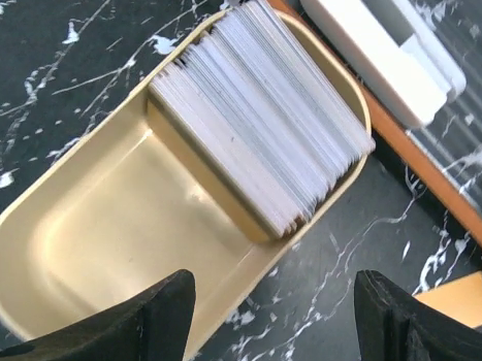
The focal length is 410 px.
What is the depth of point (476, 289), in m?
0.269
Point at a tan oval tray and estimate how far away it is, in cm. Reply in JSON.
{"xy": [120, 216], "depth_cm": 21.5}
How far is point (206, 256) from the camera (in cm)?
22.6
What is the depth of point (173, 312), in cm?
11.9
